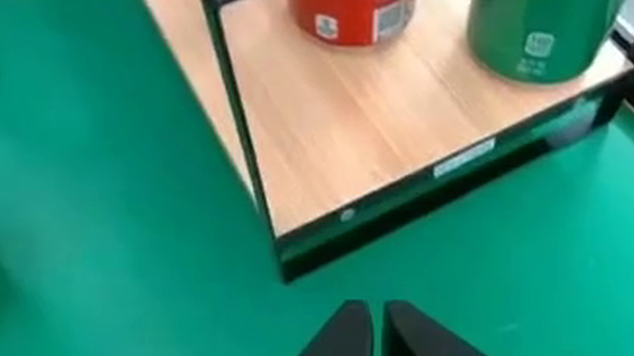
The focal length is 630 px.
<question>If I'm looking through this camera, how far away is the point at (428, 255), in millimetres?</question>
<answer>roughly 309mm</answer>
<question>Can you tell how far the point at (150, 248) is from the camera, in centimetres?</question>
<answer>roughly 32.1cm</answer>
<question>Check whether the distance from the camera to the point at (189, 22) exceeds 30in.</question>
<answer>no</answer>
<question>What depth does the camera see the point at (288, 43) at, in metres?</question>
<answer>roughly 0.328m</answer>
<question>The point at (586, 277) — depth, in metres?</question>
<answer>roughly 0.299m</answer>
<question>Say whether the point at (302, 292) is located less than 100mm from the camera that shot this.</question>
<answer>no</answer>
